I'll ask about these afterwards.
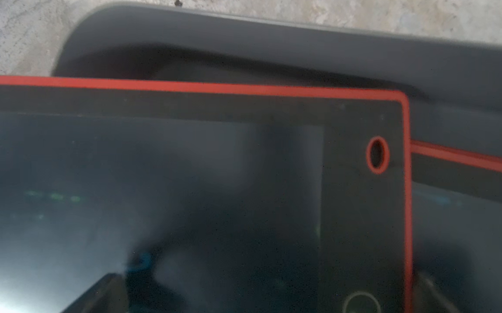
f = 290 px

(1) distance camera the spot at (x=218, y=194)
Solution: I'd estimate 10.2 centimeters.
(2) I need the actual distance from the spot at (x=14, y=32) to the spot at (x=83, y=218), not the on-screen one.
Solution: 14.0 centimeters or so.
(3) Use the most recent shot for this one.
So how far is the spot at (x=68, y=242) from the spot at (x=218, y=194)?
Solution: About 5.4 centimeters, straight-line.
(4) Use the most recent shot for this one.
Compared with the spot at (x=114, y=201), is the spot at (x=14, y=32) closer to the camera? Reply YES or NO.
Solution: NO
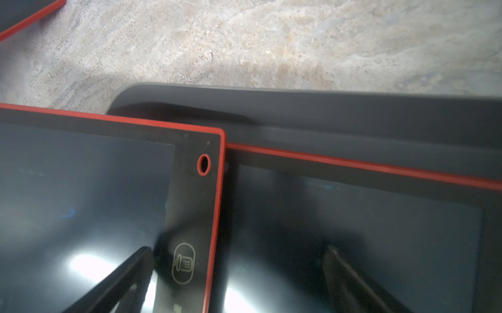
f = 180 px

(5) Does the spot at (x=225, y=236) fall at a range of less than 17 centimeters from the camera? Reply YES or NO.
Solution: YES
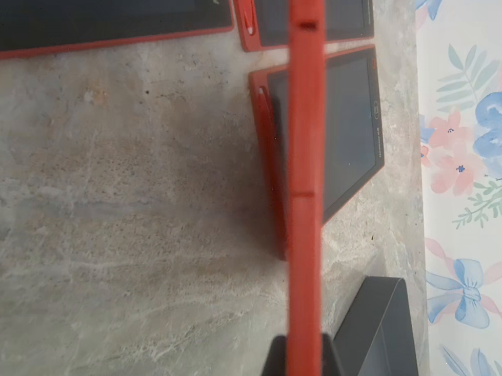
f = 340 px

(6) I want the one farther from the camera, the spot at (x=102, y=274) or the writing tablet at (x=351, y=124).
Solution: The writing tablet at (x=351, y=124) sits farther back.
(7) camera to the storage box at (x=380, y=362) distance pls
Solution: Close to 47.2 centimeters.
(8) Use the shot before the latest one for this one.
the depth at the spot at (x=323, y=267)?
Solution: Maybe 8.9 centimeters.
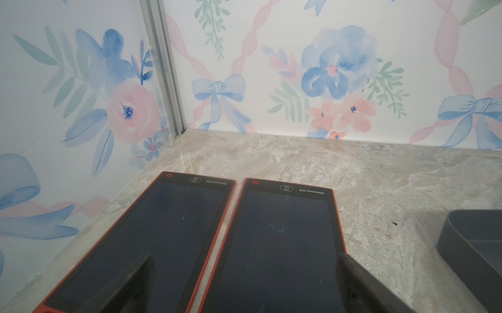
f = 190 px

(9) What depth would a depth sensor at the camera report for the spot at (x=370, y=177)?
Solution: The camera is 33.5 centimeters from the spot at (x=370, y=177).
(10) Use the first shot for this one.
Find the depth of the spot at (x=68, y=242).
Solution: Looks like 11.0 centimeters.
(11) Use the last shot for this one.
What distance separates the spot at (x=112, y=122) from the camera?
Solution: Its depth is about 35.2 centimeters.
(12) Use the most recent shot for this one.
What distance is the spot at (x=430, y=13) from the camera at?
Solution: I'd say 35.3 centimeters.
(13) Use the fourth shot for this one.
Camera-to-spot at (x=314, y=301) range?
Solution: 18.1 centimeters.
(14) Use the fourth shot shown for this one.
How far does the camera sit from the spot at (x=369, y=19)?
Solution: Estimated at 37.2 centimeters.
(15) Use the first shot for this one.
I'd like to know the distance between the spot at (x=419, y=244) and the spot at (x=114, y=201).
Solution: It's about 10.6 centimeters.
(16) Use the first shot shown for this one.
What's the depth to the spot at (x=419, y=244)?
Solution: It's about 10.2 centimeters away.
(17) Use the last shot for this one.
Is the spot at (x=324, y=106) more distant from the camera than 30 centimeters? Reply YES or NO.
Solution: YES
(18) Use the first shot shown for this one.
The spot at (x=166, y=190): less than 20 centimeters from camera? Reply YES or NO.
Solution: YES
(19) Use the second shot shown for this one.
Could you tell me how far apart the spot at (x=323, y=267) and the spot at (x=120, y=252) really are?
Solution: It comes to 10.9 centimeters.
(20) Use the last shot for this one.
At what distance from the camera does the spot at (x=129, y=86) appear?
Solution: Estimated at 38.3 centimeters.
